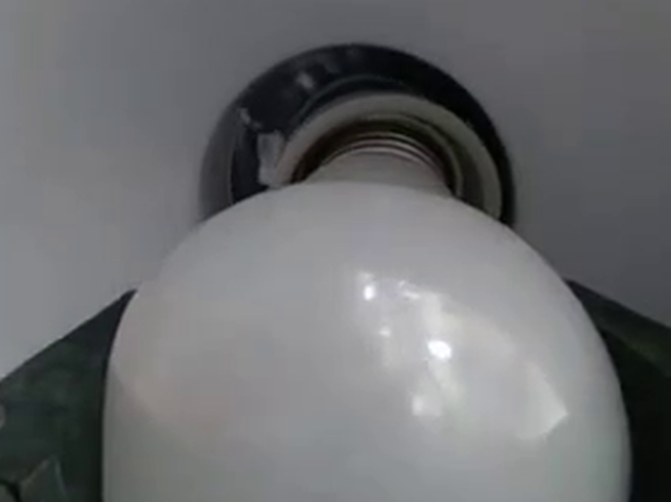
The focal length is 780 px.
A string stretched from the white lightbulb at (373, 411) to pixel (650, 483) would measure 0.037 meters.
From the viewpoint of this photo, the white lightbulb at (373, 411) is 0.074 meters away.
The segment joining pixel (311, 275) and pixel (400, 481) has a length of 0.021 meters.
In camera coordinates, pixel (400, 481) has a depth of 0.073 meters.
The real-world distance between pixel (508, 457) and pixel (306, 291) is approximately 0.024 meters.
